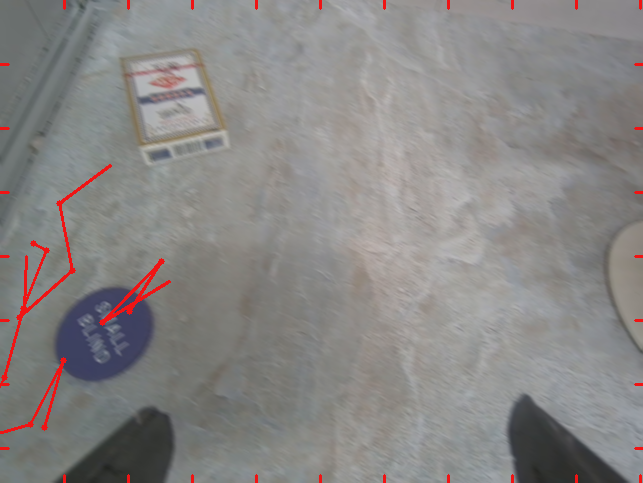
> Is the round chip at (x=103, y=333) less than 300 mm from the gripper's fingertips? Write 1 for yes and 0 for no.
1
